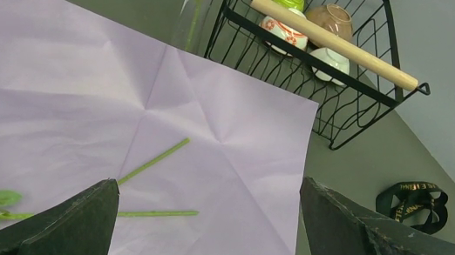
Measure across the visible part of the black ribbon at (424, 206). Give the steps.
Actual span ≈ 12.3 cm
Edges: (385, 189), (447, 216)
Apparent span = √((447 − 385)² + (216 − 189)²) = 68 px
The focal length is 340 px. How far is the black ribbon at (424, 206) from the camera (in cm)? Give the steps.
Depth = focal length × actual span ÷ apparent span = 340 × 12.3 ÷ 68 = 61.5 cm
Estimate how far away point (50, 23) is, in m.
0.493
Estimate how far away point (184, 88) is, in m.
0.519
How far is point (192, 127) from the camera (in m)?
0.532
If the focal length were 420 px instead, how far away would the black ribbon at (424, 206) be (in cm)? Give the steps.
Depth = focal length × actual span ÷ apparent span = 420 × 12.3 ÷ 68 = 76.0 cm
